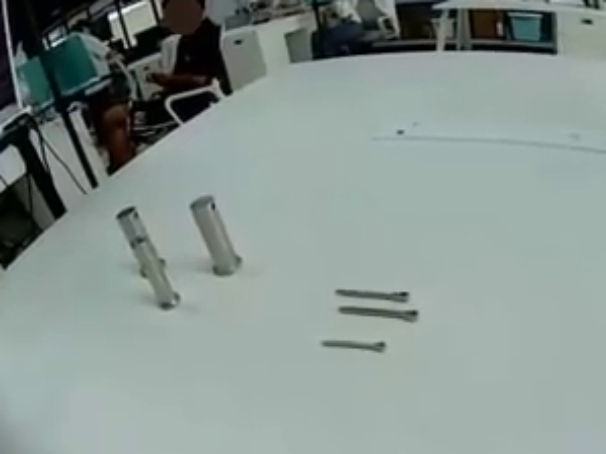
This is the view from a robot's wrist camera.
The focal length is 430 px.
For point 215,242 and point 487,284, whose distance to the camera is larger? point 215,242
Does point 300,148 sit beyond the 0.3 metres mark from the camera? Yes.
nearer the camera? point 183,307 or point 88,169 point 183,307
I want to know how far point 96,69 is from the camera. (in metres) Digits only. 1.658
